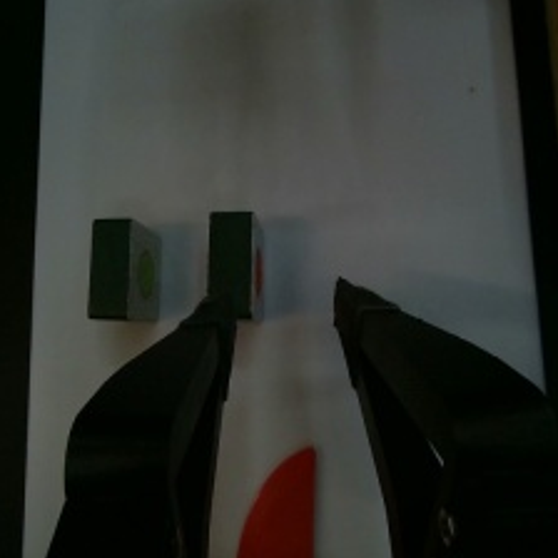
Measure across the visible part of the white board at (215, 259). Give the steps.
Real size ≈ 27.4 cm
Endpoints: (36, 259), (531, 259)
Apparent size = 531 - 36 = 495 px
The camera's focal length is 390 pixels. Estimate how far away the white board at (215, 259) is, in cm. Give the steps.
Depth = focal length * real size / apparent size = 390 * 27.4 / 495 = 21.6 cm
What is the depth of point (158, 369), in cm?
8.9
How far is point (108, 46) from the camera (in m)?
0.242
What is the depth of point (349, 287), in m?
0.133
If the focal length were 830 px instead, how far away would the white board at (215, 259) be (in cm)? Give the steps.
Depth = focal length * real size / apparent size = 830 * 27.4 / 495 = 45.9 cm
